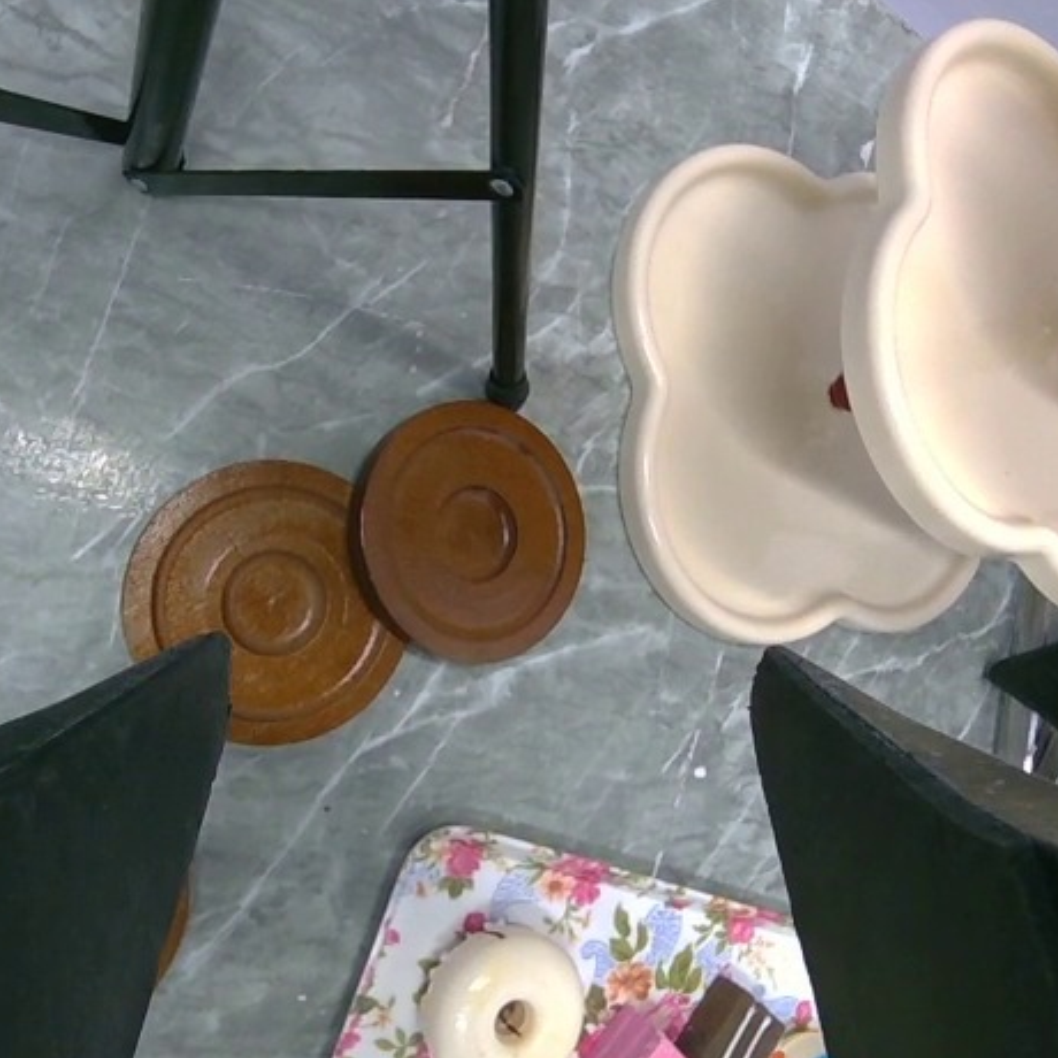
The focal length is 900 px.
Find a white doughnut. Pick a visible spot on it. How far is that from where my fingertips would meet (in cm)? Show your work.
Where the fingertips would meet: at (487, 658), depth ≈ 14.9 cm
White doughnut: at (504, 999), depth ≈ 36.1 cm
Ahead = object depth − fingertip depth = 36.1 − 14.9 = 21.2 cm
Right of the fingertips ≈ -0.2 cm
Down from the fingertips ≈ 16.3 cm
Straight-line distance = √(ahead² + right² + down²) = √(21.2² + (-0.2)² + 16.3²) = 26.7 cm
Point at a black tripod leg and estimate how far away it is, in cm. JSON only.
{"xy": [530, 37], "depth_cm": 19.6}
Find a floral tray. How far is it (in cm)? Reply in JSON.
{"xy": [647, 941], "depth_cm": 42.7}
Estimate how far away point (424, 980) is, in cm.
37.7
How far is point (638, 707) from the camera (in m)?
0.431
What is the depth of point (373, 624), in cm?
36.2
